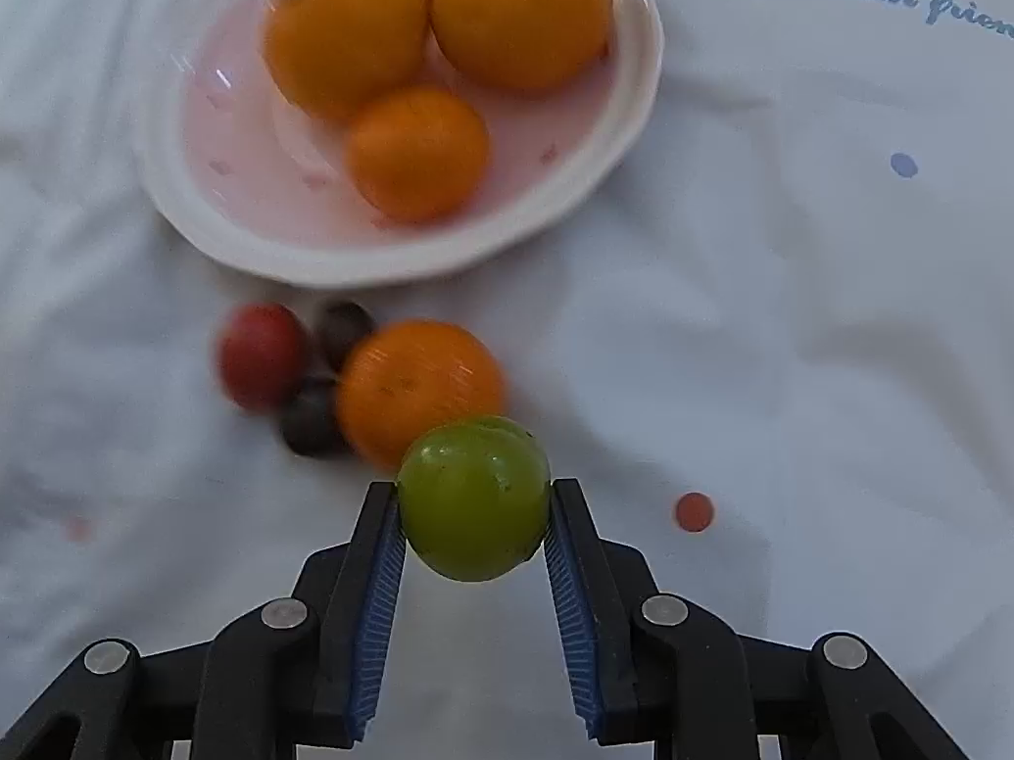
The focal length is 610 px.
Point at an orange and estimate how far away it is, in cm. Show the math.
Location: (419, 373)
Endpoints: (340, 424), (485, 347)
Size in pixels = sqrt((485 - 340)^2 + (424 - 347)^2) = 164 px
True size: about 4.4 cm
Distance from the camera = focal length * true size / size in pixels = 610 * 4.4 / 164 = 16.4 cm
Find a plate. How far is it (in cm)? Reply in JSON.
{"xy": [251, 179], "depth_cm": 21.0}
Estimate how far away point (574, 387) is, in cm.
16.6
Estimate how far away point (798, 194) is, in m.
0.166
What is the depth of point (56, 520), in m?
0.174
